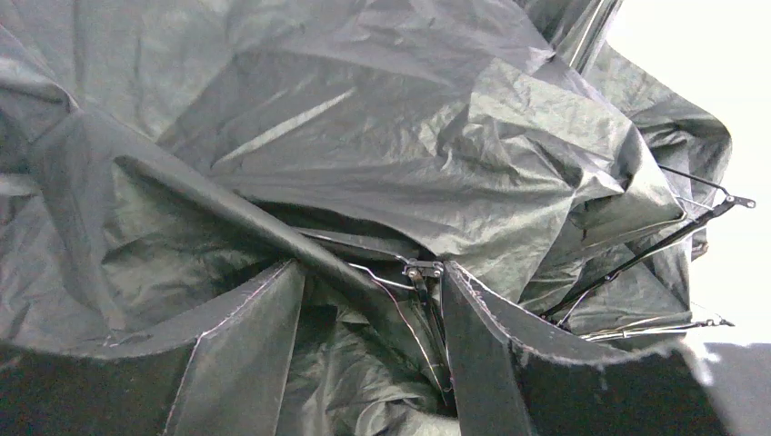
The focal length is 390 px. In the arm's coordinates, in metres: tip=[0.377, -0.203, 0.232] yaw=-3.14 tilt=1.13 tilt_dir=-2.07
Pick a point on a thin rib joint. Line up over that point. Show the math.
Thin rib joint: at (424, 270)
Spot straight below the gripper: (369, 267)
Gap right in the image ≈ 0.007 m
Gap up in the image ≈ 0.000 m
Image right, in the arm's axes = (cos(yaw), sin(yaw)) = (cos(-3.14), sin(-3.14)) = (-1.000, -0.002)
Image up, in the arm's axes = (-sin(yaw), cos(yaw)) = (0.002, -1.000)
Move = gap right × image right + gap up × image up = 0.007 × (-1.000, -0.002) + 0.000 × (0.002, -1.000) = (-0.007, 0.000) m
Goal = tip + move = (0.377, -0.203) + (-0.007, 0.000) = (0.370, -0.203) m
Distance to move = √((-0.007)² + 0.000²) = 0.007 m
Lined up before moving (within 0.02 m)? 0.007 < 0.02, so yes
